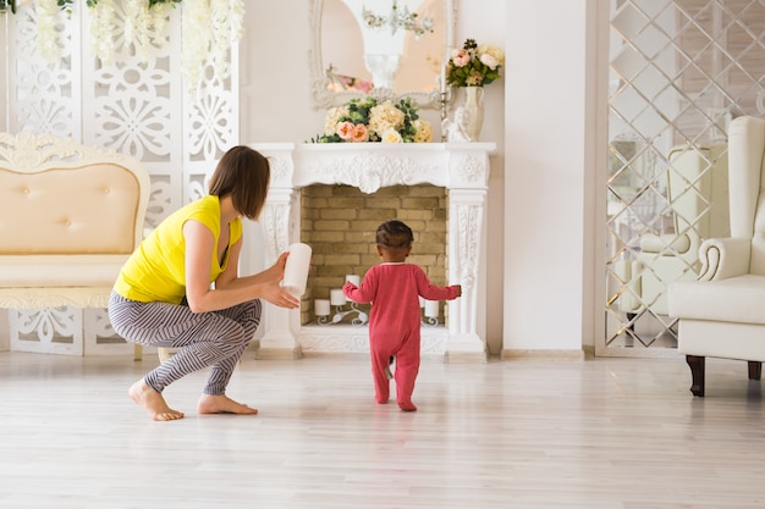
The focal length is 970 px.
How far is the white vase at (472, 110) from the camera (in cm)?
492.2
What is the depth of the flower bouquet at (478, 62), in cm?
492.2
